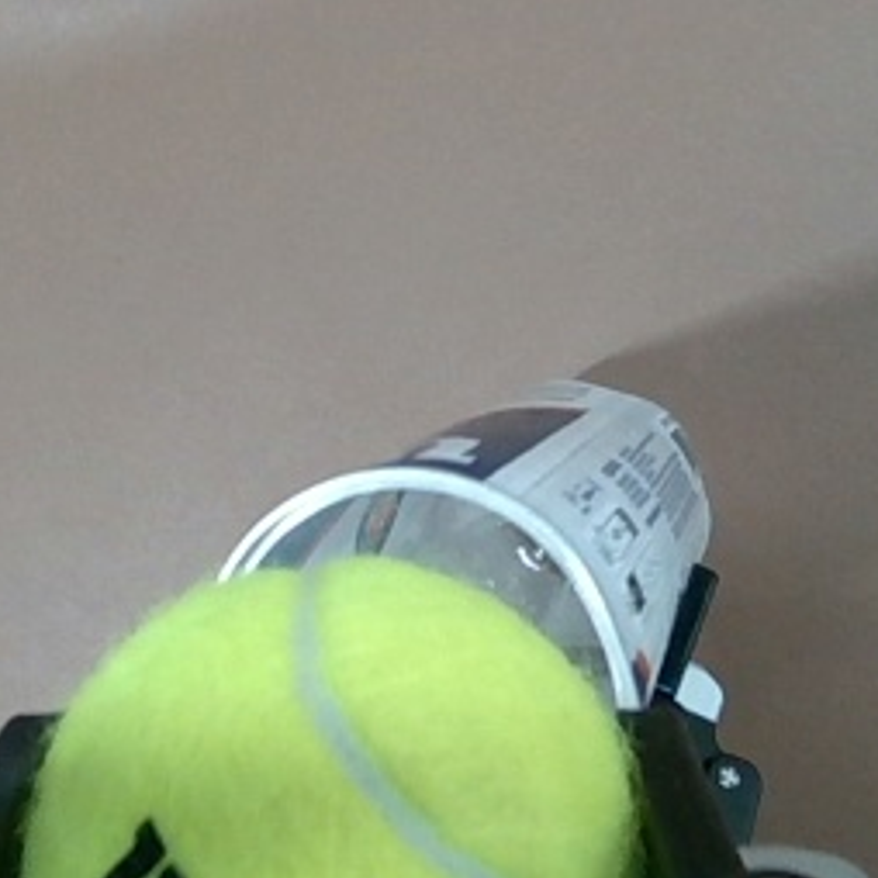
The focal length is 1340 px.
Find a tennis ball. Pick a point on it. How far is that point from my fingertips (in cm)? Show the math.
Where the fingertips would meet: at (344, 765), depth ≈ 16.4 cm
Tennis ball: at (330, 869), depth ≈ 11.0 cm
Ahead = object depth - fingertip depth = 11.0 - 16.4 = -5.4 cm
Right of the fingertips ≈ 0.2 cm
Down from the fingertips ≈ -1.1 cm
Total distance = sqrt(ahead^2 + right^2 + down^2) = sqrt((-5.4)^2 + 0.2^2 + (-1.1)^2) = 5.5 cm
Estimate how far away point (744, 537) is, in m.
0.409
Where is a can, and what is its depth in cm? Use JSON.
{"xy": [558, 499], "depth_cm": 24.7}
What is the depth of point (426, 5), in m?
0.446
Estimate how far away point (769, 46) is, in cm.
40.8
